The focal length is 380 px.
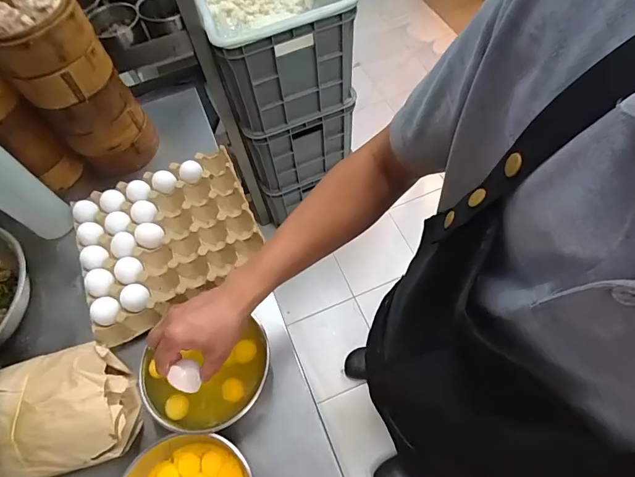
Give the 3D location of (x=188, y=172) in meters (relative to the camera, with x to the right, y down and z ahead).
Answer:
(-0.231, -0.118, 0.677)

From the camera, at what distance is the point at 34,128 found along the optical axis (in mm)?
631

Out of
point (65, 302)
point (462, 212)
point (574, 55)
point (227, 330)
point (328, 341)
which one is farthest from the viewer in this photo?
point (328, 341)

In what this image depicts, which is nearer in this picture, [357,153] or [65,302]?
[357,153]

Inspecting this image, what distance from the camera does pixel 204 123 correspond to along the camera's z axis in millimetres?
897

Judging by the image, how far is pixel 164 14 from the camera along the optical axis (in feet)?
3.031

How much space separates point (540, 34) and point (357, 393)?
122.1 centimetres

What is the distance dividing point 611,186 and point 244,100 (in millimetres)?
942

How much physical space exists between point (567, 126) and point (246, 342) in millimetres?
431

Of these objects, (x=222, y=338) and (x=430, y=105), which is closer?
(x=430, y=105)

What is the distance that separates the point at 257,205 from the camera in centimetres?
147.4

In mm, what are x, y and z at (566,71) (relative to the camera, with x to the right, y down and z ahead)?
(141, -94, 214)

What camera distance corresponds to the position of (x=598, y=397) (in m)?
0.205

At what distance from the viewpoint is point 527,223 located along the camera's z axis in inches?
9.52

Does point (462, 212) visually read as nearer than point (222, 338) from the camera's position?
Yes

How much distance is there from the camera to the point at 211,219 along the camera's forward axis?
0.675 m

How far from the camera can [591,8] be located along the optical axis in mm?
203

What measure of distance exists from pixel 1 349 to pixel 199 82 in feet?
3.305

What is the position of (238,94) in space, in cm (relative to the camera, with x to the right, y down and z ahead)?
(-20.5, -37.2, 97.6)

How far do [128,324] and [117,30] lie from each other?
700 mm

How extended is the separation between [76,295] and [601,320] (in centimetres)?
70.8

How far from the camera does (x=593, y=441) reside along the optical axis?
0.692 feet

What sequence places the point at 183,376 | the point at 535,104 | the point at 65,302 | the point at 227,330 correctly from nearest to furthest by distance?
the point at 535,104 < the point at 227,330 < the point at 183,376 < the point at 65,302
